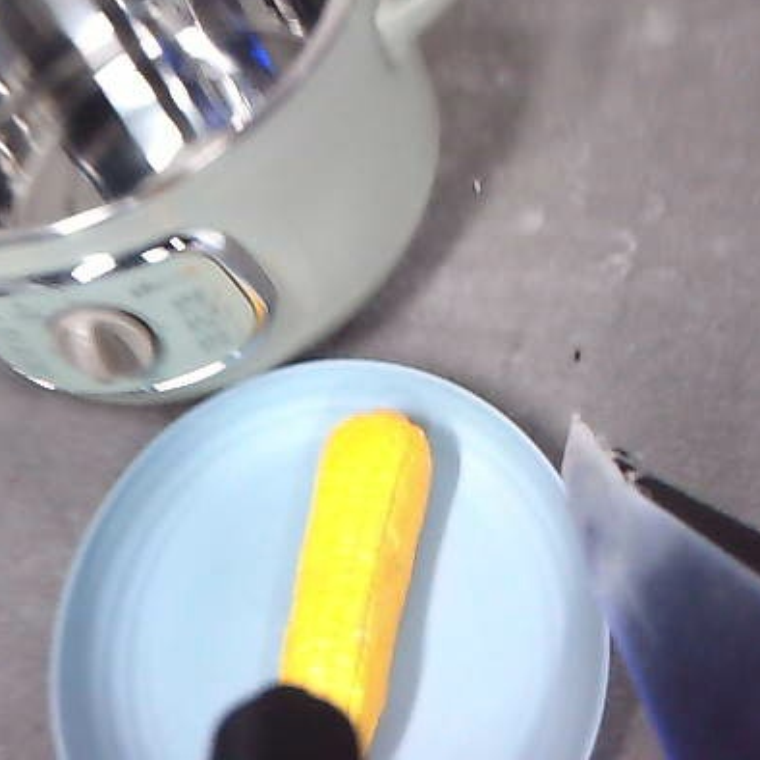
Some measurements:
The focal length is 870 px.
Measured against the blue plate located at (x=176, y=595), the bumpy yellow corn falls to the right in the image.
In image terms, the vertical direction the blue plate located at (x=176, y=595) must move to reach the bumpy yellow corn is up.
